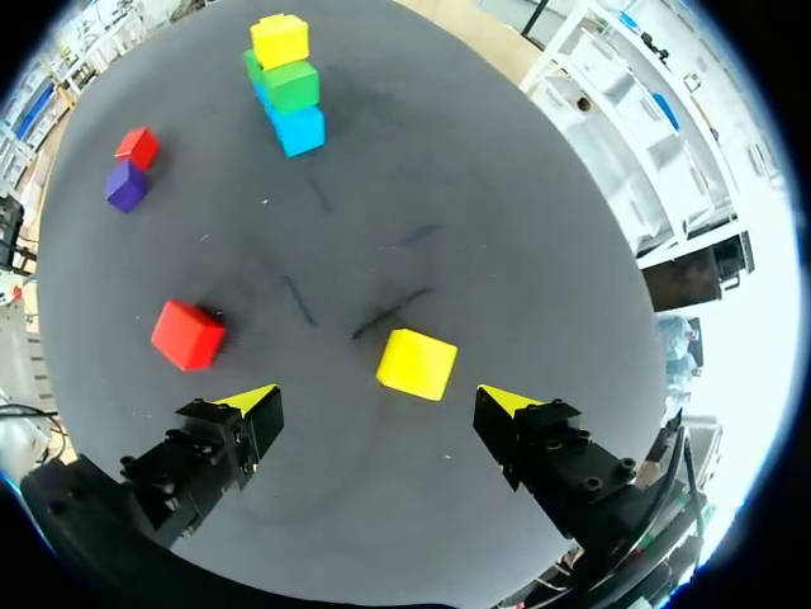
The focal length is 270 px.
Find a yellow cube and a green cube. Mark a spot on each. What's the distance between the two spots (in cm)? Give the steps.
Yellow cube: pixel (415, 367), depth ≈ 12.8 cm
Green cube: pixel (292, 85), depth ≈ 11.8 cm
Difference across the image ≈ 17.7 cm
Depth difference = 12.8 - 11.8 = 1.0 cm
Total distance = √(difference across the image² + depth difference²) = √(17.7² + 1.0²) = 17.7 cm
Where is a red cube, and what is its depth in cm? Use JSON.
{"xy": [186, 335], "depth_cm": 11.2}
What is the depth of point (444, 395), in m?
0.16
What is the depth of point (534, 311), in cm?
18.0
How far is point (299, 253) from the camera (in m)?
0.16
